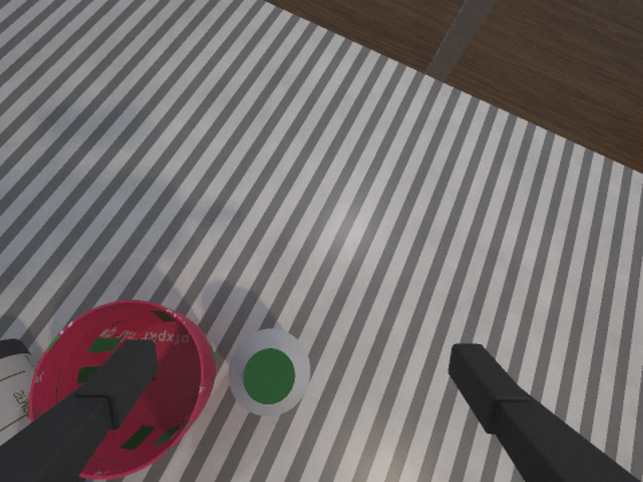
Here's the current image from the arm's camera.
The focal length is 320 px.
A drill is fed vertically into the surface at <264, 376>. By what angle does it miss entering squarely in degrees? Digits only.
0
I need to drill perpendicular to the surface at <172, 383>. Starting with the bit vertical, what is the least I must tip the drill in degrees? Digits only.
0
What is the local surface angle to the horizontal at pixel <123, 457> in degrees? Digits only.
88
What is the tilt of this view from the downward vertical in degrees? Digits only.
20
